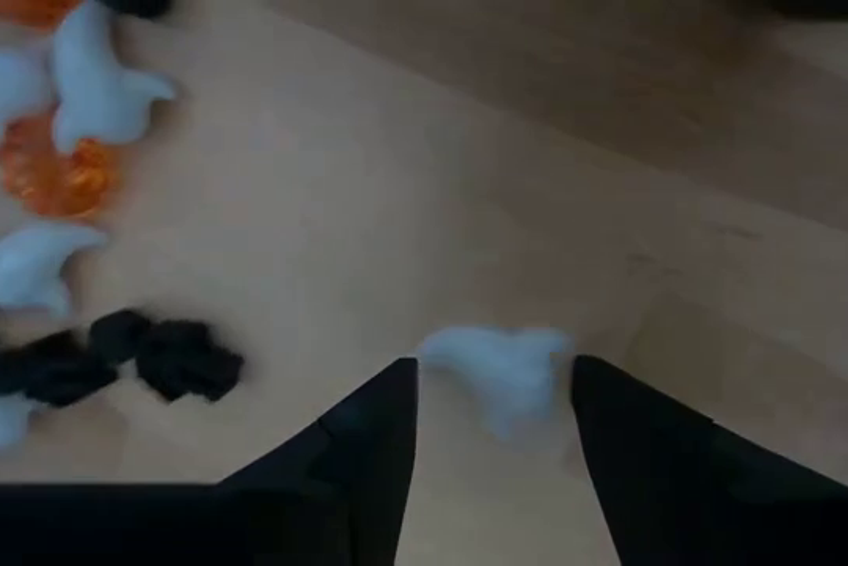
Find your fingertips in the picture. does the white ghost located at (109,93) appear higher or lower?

higher

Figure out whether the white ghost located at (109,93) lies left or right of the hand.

left

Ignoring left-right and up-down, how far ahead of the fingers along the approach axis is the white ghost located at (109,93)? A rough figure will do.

2 cm

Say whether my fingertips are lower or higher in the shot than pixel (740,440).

higher

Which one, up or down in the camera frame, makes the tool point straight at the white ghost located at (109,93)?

up

